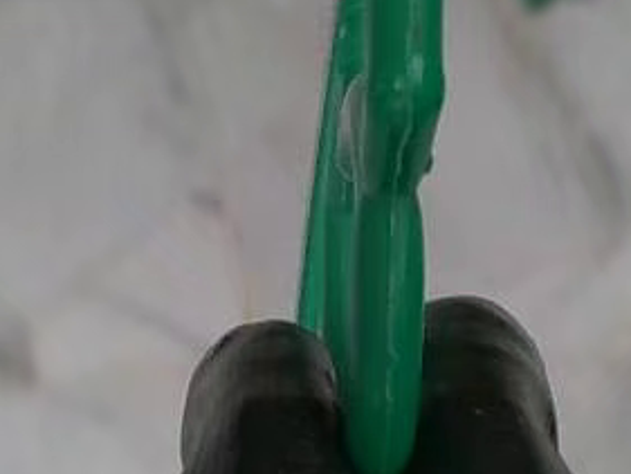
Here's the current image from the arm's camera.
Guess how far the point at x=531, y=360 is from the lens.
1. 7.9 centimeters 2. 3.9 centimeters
1
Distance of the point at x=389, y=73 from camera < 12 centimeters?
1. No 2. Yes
2
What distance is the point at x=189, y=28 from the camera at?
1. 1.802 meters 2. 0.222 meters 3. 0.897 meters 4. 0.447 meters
3
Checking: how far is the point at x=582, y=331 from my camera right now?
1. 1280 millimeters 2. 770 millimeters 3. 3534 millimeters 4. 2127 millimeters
2
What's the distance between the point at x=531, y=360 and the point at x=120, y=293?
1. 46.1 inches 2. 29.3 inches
2
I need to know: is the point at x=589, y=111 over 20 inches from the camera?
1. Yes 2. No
1
